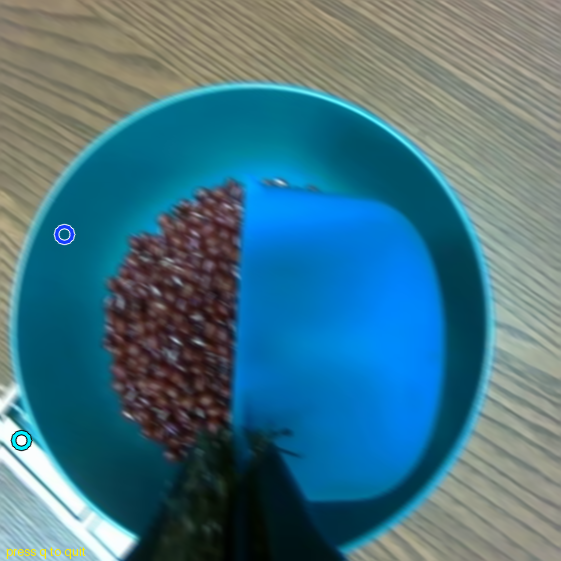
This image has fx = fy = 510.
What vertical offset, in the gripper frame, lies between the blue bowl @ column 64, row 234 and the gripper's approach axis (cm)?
0.4 up

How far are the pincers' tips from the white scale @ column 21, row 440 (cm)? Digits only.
21.6

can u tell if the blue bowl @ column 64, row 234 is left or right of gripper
left

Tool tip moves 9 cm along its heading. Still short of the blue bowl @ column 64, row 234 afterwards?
Yep

